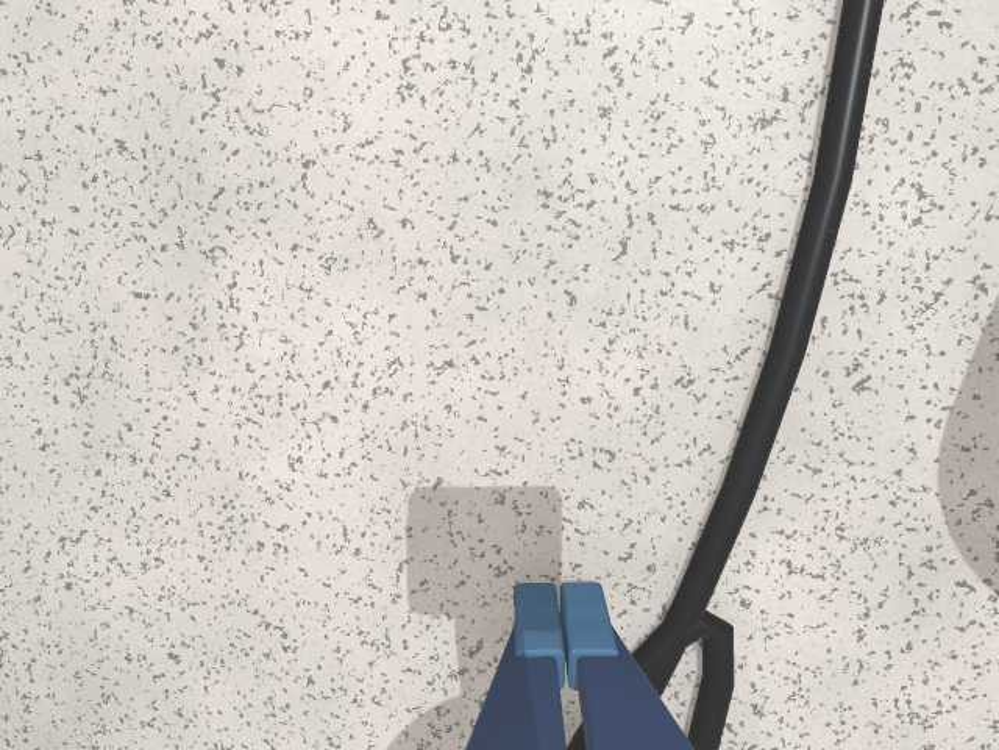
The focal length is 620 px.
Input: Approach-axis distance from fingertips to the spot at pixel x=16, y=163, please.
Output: 3.2 cm
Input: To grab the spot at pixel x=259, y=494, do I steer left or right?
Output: Left
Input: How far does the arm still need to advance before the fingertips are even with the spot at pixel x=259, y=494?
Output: 1.5 cm
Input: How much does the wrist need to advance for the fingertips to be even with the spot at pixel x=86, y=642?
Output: 1.5 cm
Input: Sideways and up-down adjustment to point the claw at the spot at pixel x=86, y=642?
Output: Left: 12.0 cm, down: 2.5 cm
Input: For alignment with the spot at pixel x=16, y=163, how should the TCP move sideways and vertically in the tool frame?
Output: Left: 12.6 cm, up: 9.4 cm
